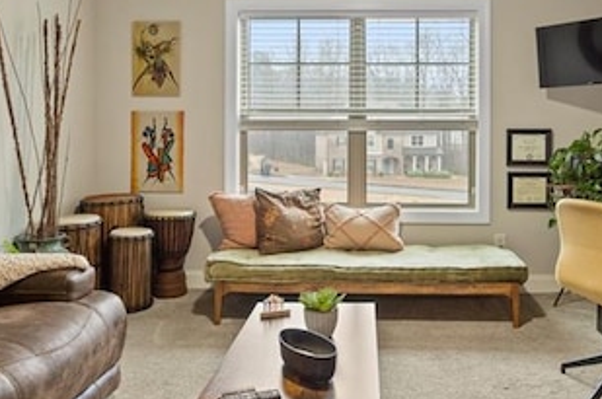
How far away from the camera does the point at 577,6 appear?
413 cm

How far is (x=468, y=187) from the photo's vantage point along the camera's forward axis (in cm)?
453

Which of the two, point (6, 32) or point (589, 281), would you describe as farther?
point (6, 32)

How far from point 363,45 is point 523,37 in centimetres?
126

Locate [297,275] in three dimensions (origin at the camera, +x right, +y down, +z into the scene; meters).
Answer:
(-0.01, 0.47, 3.79)

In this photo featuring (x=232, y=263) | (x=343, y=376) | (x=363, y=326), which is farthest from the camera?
(x=232, y=263)

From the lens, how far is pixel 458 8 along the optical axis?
4278 mm

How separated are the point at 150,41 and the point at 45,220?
1.68 m

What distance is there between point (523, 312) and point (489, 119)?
146cm

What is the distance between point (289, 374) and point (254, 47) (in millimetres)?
3225

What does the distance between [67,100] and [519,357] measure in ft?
11.5

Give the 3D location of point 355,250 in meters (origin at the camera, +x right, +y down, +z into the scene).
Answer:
(0.40, 0.35, 4.11)

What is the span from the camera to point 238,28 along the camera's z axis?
4515 mm

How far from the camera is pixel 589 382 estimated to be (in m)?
2.86

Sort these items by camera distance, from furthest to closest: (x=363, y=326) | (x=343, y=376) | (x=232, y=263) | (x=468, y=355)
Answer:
1. (x=232, y=263)
2. (x=468, y=355)
3. (x=363, y=326)
4. (x=343, y=376)

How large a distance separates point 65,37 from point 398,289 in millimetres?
2981

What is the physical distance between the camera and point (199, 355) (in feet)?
11.2

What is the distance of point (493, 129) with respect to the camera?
4.35 meters

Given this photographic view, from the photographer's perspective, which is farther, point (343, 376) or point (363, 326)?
point (363, 326)

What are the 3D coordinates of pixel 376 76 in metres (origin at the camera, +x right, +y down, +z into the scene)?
(0.62, -0.99, 4.50)

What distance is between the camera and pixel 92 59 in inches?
182

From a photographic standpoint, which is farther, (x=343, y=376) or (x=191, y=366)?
(x=191, y=366)

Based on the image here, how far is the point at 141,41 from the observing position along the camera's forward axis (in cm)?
457
